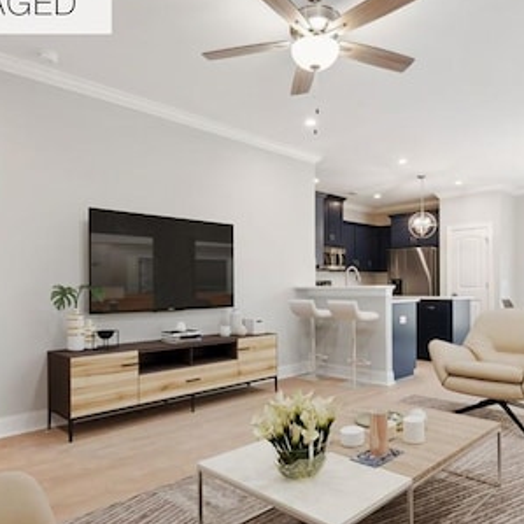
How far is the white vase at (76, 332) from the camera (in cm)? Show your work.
Opposite edges: (75, 309), (75, 350)
Physical size ≈ 32.5 cm
Size in pixels = 350 − 309 = 41 px
Focal length ≈ 450 px
Depth = focal length × physical size / size in pixels = 450 × 32.5 / 41 = 356.7 cm
